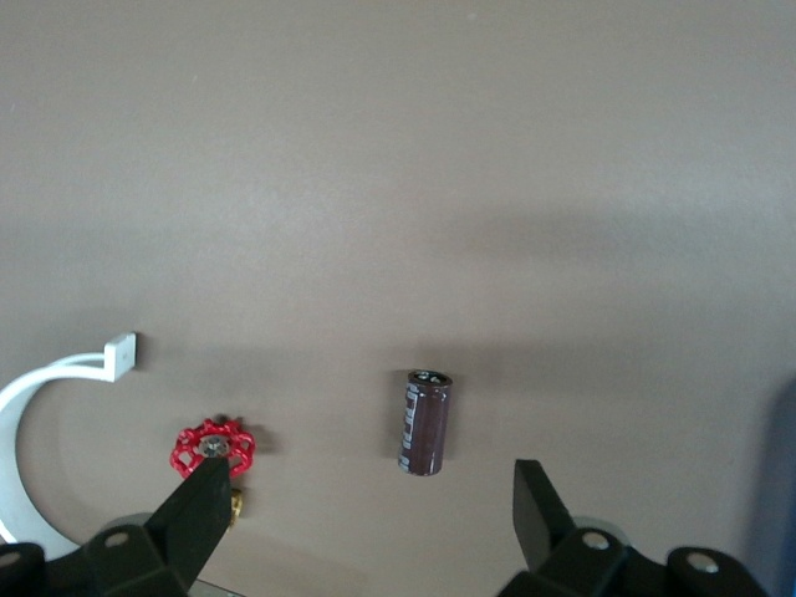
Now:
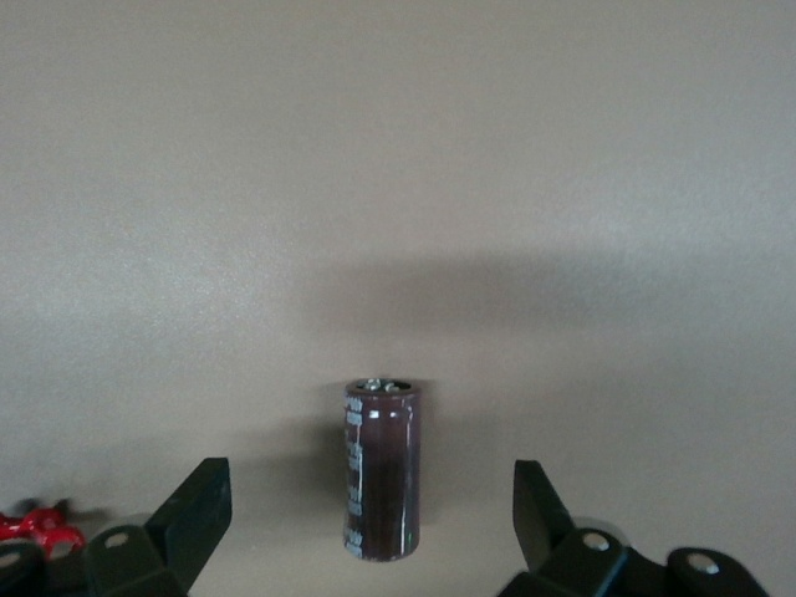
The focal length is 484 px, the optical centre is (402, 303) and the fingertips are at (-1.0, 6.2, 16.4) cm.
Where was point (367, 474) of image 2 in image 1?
[415, 429]
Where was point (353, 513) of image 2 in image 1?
[405, 447]
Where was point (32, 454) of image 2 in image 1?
[224, 389]
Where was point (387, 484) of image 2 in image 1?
[426, 435]
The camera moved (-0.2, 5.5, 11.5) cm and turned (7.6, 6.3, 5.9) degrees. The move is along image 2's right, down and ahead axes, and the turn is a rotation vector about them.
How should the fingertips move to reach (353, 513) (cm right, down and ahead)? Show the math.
Same point in image 1: (405, 447)
Lens distortion: small
With the camera's turn undone = (405, 447) rotated by (-7.6, -6.3, -5.9) degrees = (369, 523)
Shift in x = 369 − 353 = 16 px
Pixels from centre = 369 − 402 = -33 px
Depth = (focal length × move right − pixels from centre × move ahead) ÷ shift = (484 × (-0.2) − (-33) × 11.5) ÷ 16 = (-96.8 − (-379.5)) ÷ 16 = 282.7 ÷ 16 = 17.7 cm
Right of the camera = (x − centre x) × depth ÷ focal length = (353 − 402) × 17.7 ÷ 484 = -1.8 cm
Down from the camera = (y − centre y) × depth ÷ focal length = (513 − 303) × 17.7 ÷ 484 = 7.7 cm
From the fingertips = (right, down, depth) − fingertips = (-1.8, 7.7, 17.7) − (-1.0, 6.2, 16.4) = (-0.8, 1.5, 1.3) cm
If I closed now, would that point be between the fingertips? maybe
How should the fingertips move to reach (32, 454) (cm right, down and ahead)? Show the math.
Same point in image 1: (224, 389)
Lens distortion: small
With the camera's turn undone = (224, 389) rotated by (-7.6, -6.3, -5.9) degrees = (167, 486)
Shift in x = 167 − 32 = 135 px
Pixels from centre = 167 − 402 = -235 px
Depth = (focal length × move right − pixels from centre × move ahead) ÷ shift = (484 × (-0.2) − (-235) × 11.5) ÷ 135 = (-96.8 − (-2702.5)) ÷ 135 = 2605.7 ÷ 135 = 19.3 cm
Right of the camera ≈ -14.9 cm
Down from the camera ≈ 6.1 cm
From the fingertips = (right, down, depth) − fingertips = (-14.9, 6.1, 19.3) − (-1.0, 6.2, 16.4) = (-13.9, -0.1, 2.9) cm
If I closed now, would that point be between the fingertips? no
